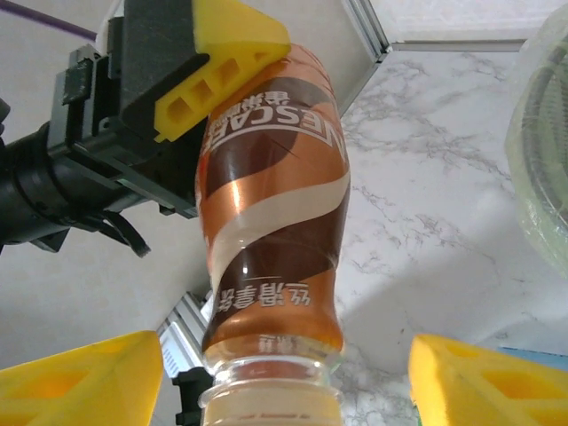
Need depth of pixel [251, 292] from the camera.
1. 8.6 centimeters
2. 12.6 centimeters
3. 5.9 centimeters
1
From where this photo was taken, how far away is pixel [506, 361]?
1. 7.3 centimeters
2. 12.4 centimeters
1
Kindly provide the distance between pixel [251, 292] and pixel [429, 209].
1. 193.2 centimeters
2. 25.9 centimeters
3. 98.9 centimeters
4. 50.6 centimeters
4
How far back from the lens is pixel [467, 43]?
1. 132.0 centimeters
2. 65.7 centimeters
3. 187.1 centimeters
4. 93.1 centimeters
2
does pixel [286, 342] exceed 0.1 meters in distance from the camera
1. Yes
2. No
2
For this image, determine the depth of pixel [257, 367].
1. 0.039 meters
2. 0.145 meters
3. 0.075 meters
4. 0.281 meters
3
